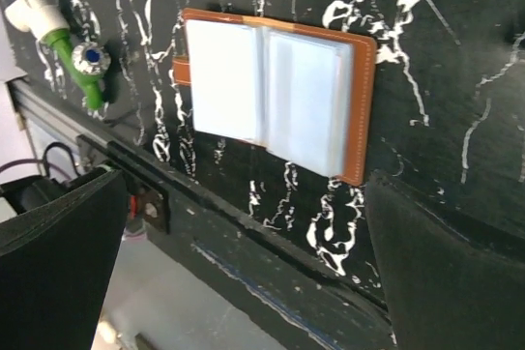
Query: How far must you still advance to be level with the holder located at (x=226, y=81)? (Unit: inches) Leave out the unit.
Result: 5.9
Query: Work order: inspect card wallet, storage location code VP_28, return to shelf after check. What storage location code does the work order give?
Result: The storage location code is VP_28.
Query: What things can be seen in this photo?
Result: An open card holder with clear sleeves, a green and white valve-like fitting, a black surface with white veins, some cables and two dark gripper fingers are in view.
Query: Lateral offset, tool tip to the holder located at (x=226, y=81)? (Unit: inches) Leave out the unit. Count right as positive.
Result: -0.5
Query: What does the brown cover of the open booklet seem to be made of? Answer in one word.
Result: Leather
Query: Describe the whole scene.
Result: A camera looks down at a black, white-veined surface where a brown booklet with clear sleeves lies open. A green and white fitting sits toward the upper left, and dark gripper fingers reach in from both lower sides. Past the edge of the surface there are some cables and a pale grey area below.
